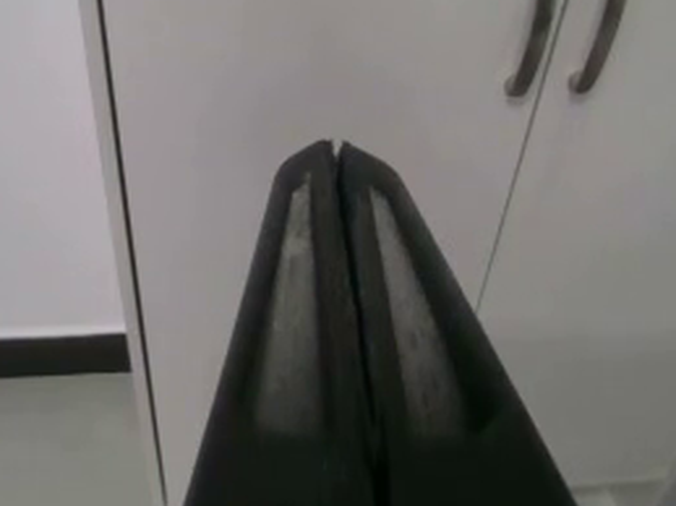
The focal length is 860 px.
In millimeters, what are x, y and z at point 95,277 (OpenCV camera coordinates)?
(-251, 24, 858)

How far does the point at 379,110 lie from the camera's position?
0.443m

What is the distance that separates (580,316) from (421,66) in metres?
0.255

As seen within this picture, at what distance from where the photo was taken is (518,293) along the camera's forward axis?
0.573m

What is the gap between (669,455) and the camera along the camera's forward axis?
0.766 metres

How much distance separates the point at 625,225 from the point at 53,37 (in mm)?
446

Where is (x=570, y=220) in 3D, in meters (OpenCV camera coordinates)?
(0.138, -0.021, 0.529)

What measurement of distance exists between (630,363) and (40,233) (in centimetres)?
53.3

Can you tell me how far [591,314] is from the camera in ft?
1.977

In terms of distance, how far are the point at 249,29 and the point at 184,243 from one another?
0.142 metres

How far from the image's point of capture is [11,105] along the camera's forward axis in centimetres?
69.6

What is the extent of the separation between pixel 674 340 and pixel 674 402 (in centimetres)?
8.8

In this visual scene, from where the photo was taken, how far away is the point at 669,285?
1.945 feet

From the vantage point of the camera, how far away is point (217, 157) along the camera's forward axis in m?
0.443

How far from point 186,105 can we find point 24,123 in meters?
0.356

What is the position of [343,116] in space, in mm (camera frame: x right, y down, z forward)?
(1, -71, 440)

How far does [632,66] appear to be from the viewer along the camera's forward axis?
0.451 metres

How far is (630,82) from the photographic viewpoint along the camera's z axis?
0.458 m
